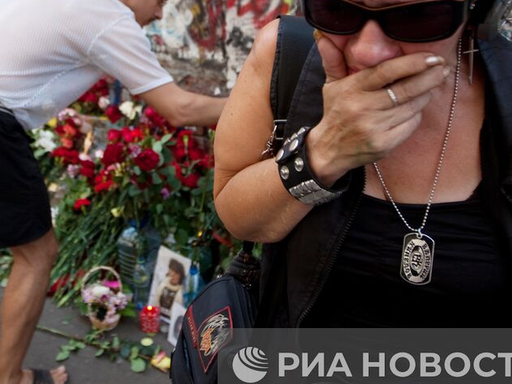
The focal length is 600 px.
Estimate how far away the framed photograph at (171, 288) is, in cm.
329.7
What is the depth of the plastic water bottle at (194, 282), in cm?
318.6
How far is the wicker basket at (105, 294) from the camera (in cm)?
331.1
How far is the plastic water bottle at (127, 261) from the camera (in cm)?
345.3
